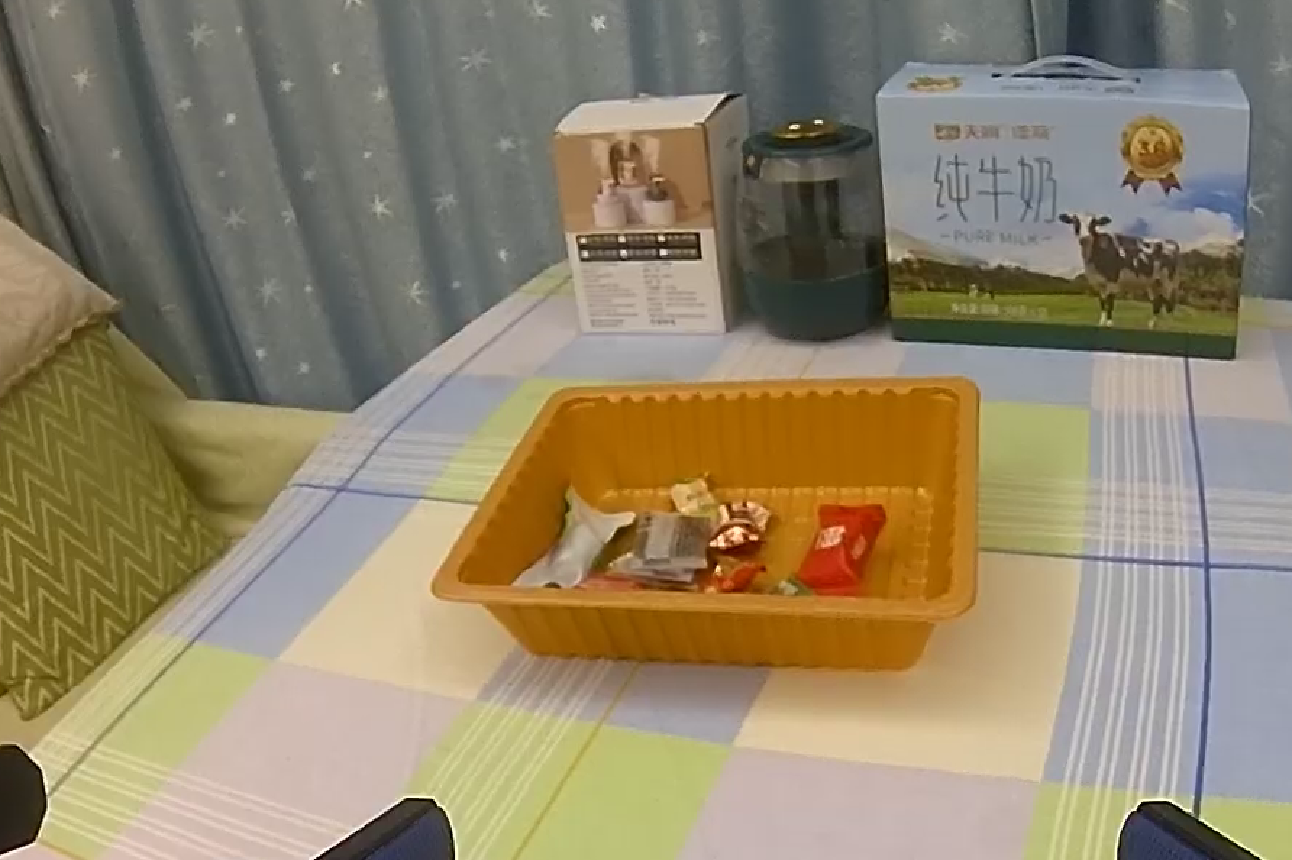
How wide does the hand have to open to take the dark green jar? 11.3 cm
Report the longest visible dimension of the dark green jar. 17.4 cm
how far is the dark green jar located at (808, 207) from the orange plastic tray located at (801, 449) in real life 24.6 cm
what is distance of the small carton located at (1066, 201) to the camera 74.3 cm
